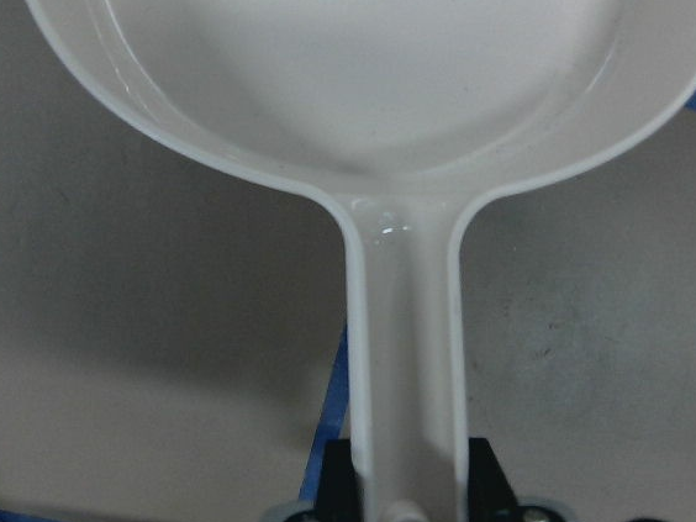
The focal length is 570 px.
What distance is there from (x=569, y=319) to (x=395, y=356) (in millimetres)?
123

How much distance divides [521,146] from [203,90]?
0.115m

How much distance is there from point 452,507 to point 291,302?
116 mm

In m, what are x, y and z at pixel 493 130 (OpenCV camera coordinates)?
(0.054, -0.048, 0.212)

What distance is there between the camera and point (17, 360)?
0.224 m

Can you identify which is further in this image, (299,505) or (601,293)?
(601,293)

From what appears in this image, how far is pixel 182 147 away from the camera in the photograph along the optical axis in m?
0.168

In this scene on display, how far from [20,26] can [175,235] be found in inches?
3.65

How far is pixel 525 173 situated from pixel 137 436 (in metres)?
0.178

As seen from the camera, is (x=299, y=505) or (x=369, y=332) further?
(x=369, y=332)

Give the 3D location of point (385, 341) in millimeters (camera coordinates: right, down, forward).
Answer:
(10, 21, 150)

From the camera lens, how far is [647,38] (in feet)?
0.622

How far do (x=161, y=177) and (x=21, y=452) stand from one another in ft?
0.402

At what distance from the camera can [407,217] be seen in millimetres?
156

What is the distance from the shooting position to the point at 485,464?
139mm

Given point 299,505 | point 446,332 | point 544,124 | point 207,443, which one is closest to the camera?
point 299,505

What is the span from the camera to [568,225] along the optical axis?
23.6 cm

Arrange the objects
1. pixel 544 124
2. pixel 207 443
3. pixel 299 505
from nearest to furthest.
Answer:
pixel 299 505
pixel 544 124
pixel 207 443

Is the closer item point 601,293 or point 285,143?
point 285,143

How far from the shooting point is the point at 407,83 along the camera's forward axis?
214 mm

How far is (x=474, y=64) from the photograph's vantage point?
215mm

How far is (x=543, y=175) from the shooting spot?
0.164 meters

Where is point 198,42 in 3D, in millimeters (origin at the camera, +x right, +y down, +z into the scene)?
(-52, -76, 203)
